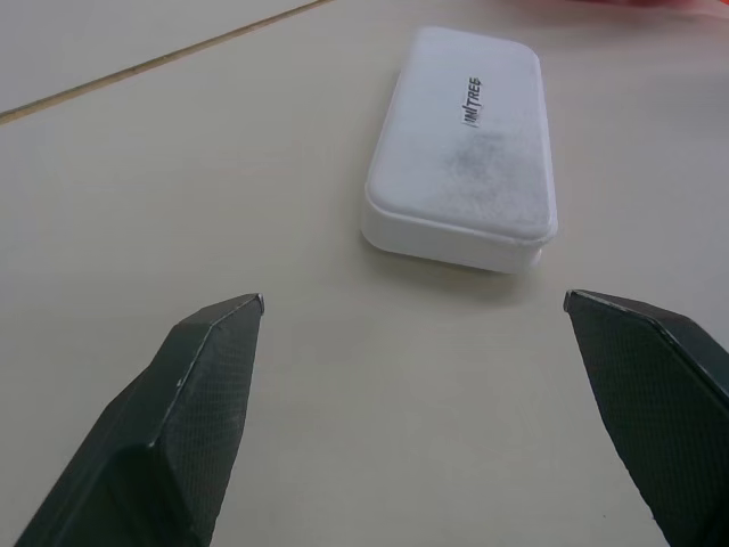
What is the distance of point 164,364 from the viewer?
0.215ft

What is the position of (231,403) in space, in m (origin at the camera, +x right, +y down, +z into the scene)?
(-0.023, 0.022, 0.077)

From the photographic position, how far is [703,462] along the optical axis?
61 millimetres

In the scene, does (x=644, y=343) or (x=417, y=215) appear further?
(x=417, y=215)

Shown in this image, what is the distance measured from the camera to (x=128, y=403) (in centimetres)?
6.0

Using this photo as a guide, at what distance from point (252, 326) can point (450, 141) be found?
0.417ft

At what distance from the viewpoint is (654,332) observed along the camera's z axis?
0.231 ft

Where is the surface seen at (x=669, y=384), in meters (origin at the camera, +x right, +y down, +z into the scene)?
(0.046, 0.017, 0.067)

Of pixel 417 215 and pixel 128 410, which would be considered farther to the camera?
pixel 417 215

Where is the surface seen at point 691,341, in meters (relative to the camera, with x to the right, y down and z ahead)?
(0.050, 0.010, 0.067)

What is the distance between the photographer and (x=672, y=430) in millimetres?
67

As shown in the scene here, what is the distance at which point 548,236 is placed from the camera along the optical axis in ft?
0.524

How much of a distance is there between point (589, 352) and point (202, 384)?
74 mm

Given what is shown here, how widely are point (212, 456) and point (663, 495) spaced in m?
0.070

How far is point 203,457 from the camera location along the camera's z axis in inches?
2.57

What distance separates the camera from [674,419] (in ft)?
0.218

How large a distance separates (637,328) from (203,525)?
0.245 feet

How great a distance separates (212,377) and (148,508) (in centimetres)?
1.9

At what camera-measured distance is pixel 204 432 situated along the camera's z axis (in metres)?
0.066
